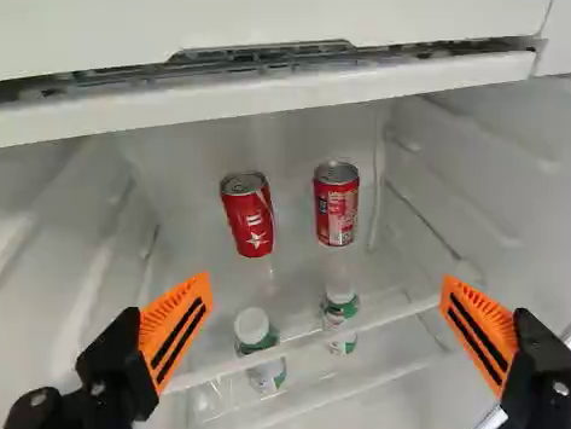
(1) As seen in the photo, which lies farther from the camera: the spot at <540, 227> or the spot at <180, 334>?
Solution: the spot at <540, 227>
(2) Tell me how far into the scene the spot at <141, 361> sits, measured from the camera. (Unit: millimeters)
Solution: about 119 mm
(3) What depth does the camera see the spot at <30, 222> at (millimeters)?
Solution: about 226 mm
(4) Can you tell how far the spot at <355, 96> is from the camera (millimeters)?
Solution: about 162 mm
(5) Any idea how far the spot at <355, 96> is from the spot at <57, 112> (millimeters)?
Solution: about 143 mm
